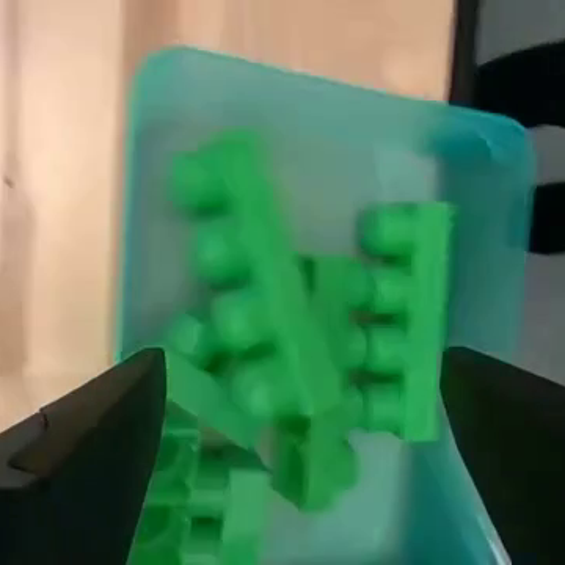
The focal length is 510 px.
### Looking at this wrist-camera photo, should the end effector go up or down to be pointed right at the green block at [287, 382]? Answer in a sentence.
Aiming the end effector at the green block at [287, 382] requires, in the camera image, a move down.

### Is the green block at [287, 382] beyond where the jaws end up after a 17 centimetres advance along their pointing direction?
no

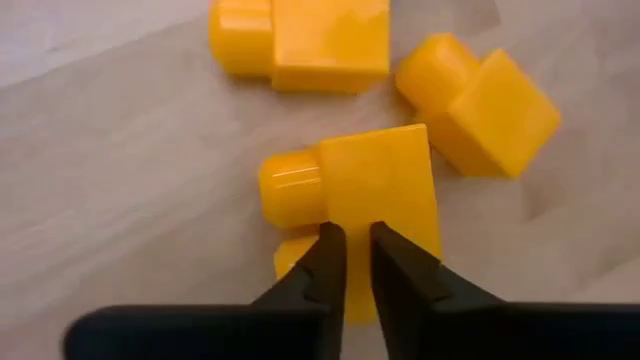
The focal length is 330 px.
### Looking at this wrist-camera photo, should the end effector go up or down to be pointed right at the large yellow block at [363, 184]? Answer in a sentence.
Aiming the end effector at the large yellow block at [363, 184] requires, in the camera image, a move up.

